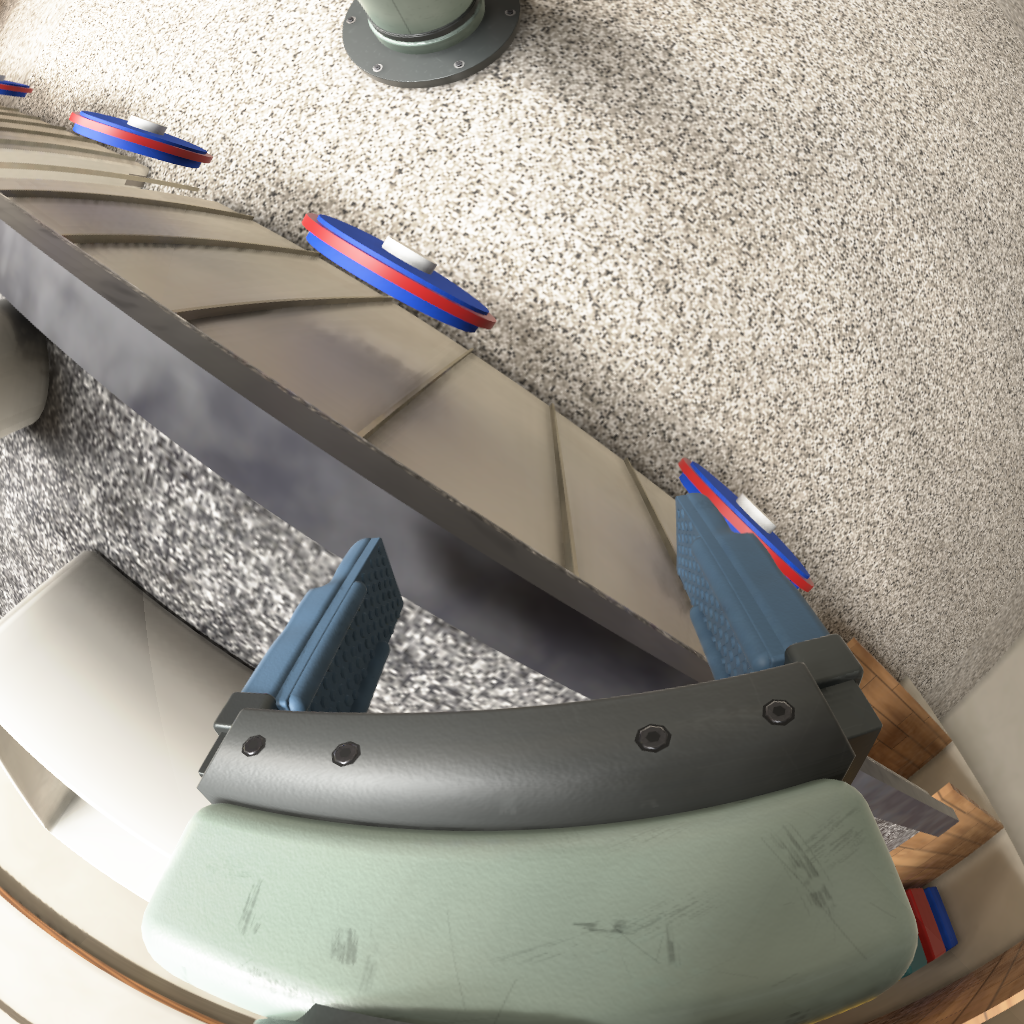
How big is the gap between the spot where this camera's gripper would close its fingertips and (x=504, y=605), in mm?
56

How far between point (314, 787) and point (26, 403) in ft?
1.027

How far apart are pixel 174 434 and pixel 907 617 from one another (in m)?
2.305

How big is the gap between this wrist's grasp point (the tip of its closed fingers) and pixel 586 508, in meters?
0.574

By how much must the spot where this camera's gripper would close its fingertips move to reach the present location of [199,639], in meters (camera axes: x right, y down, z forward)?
(-0.208, 0.069, 0.100)

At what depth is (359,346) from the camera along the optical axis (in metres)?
0.671

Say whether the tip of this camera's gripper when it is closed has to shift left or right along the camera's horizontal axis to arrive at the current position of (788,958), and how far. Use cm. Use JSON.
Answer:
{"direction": "right", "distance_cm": 1.9}

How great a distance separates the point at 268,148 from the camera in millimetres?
930

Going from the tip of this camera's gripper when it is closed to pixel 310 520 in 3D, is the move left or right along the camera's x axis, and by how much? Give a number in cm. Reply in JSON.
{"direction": "left", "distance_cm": 9.2}

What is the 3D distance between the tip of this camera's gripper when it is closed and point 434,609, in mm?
72

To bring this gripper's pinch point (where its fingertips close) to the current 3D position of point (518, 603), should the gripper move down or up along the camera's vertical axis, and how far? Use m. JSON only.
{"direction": "down", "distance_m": 0.025}

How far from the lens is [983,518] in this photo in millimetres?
1273

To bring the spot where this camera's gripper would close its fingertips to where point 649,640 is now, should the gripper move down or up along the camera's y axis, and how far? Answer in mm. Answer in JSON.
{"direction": "down", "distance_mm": 49}

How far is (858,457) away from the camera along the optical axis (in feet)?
4.025

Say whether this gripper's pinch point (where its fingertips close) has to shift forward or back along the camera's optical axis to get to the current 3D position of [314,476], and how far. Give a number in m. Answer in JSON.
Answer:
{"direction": "forward", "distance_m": 0.027}

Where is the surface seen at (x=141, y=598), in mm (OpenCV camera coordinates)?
(-243, 57, 241)

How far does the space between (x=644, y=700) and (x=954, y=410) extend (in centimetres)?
189.6

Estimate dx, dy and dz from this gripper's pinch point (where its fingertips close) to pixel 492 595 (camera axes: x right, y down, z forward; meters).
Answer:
(-0.014, 0.022, 0.046)

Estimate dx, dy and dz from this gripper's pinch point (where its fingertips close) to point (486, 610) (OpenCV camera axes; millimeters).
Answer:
(-17, 29, 50)

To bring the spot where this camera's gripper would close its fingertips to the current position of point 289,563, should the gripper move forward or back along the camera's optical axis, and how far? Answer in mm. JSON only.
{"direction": "forward", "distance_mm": 76}
